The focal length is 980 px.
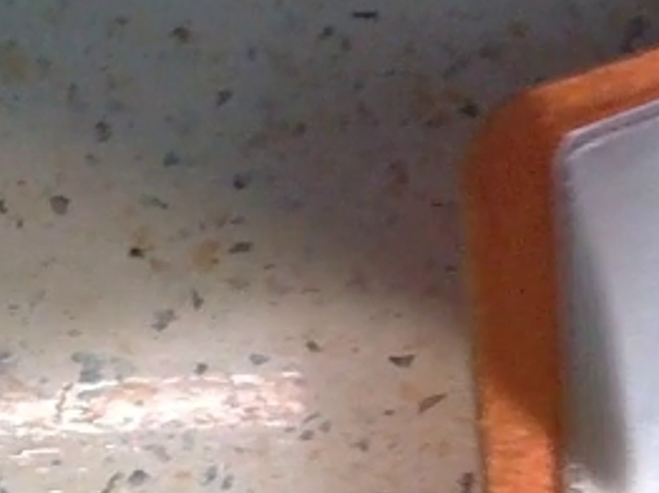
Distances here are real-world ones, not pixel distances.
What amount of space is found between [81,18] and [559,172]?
0.05 meters

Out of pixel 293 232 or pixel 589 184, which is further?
pixel 293 232

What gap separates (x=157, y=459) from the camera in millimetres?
122

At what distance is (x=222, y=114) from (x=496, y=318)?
0.04m

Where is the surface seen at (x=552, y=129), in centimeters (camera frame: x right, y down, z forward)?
(2.0, -1.1, 9.1)

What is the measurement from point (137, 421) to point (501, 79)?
0.06 metres

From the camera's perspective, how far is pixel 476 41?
0.386 feet

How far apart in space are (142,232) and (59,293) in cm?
1.2

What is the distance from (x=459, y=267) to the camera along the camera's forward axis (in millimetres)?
127

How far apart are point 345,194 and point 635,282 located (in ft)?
0.11

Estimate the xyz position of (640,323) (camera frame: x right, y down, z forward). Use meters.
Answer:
(0.030, 0.007, 0.104)

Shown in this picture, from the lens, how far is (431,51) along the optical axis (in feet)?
0.38

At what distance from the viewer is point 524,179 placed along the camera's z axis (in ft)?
0.30

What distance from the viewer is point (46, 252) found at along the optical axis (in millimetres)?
109

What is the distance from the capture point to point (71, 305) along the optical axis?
0.11 m

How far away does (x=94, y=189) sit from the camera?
109mm

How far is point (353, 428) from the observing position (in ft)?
0.42

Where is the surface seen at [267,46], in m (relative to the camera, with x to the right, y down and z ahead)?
(-0.007, -0.023, 0.110)
